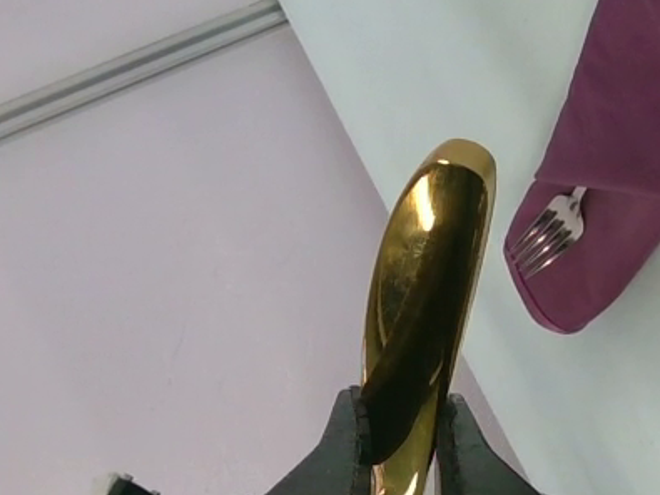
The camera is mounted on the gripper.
the silver utensil at pixel (x=555, y=228) width estimate ... 0.025 m
